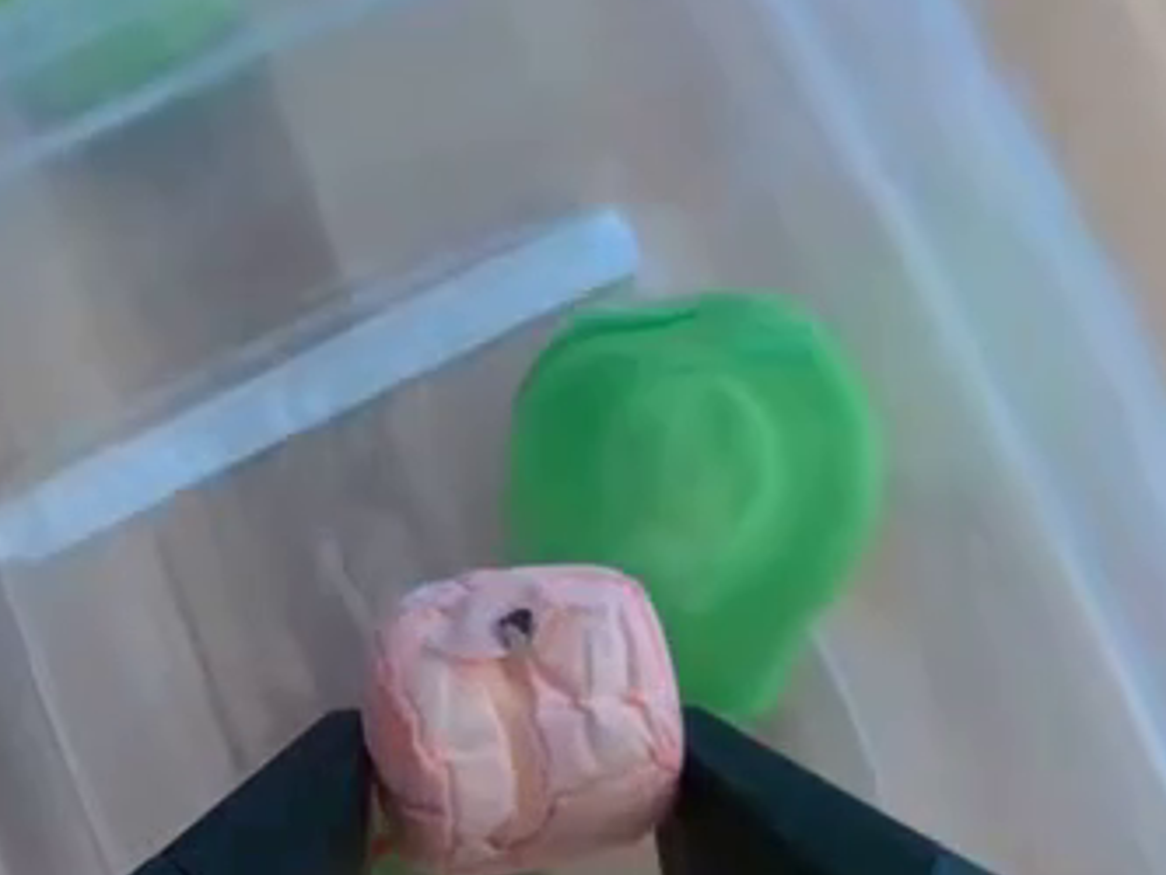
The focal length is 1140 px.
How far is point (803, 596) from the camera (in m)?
0.14
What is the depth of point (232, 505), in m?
0.19
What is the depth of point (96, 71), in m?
0.13
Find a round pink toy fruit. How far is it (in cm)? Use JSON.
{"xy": [519, 670], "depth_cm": 9.6}
